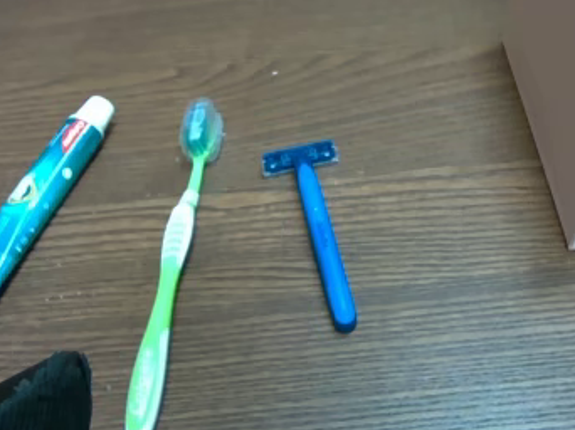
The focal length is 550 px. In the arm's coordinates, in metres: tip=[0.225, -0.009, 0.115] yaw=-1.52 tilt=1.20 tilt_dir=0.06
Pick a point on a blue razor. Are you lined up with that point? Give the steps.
Blue razor: at (300, 158)
Where the gripper would land if it went straight down: below the picture
Error right in the picture ≈ -0.039 m
Error up in the picture ≈ 0.180 m
Picture right, in the arm's axes = (cos(yaw), sin(yaw)) = (cos(-1.52), sin(-1.52)) = (0.051, -0.999)
Picture up, in the arm's axes = (-sin(yaw), cos(yaw)) = (0.999, 0.051)
Move = error right × picture right + error up × picture up = -0.039 × (0.051, -0.999) + 0.180 × (0.999, 0.051) = (0.178, 0.048) m
Goal = tip + move = (0.225, -0.009) + (0.178, 0.048) = (0.403, 0.039) m
Distance to move = √(0.178² + 0.048²) = 0.184 m
Lined up (within 0.02 m)? 0.184 ≥ 0.02, so no
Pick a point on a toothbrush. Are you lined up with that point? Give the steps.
Toothbrush: at (202, 121)
Where the gripper would land if it went straight down: below the picture
Error right in the picture ≈ -0.093 m
Error up in the picture ≈ 0.195 m
Picture right, in the arm's axes = (cos(yaw), sin(yaw)) = (cos(-1.52), sin(-1.52)) = (0.051, -0.999)
Picture up, in the arm's axes = (-sin(yaw), cos(yaw)) = (0.999, 0.051)
Move = error right × picture right + error up × picture up = -0.093 × (0.051, -0.999) + 0.195 × (0.999, 0.051) = (0.190, 0.103) m
Goal = tip + move = (0.225, -0.009) + (0.190, 0.103) = (0.415, 0.094) m
Distance to move = √(0.190² + 0.103²) = 0.216 m
Lined up (within 0.02 m)? 0.216 ≥ 0.02, so no
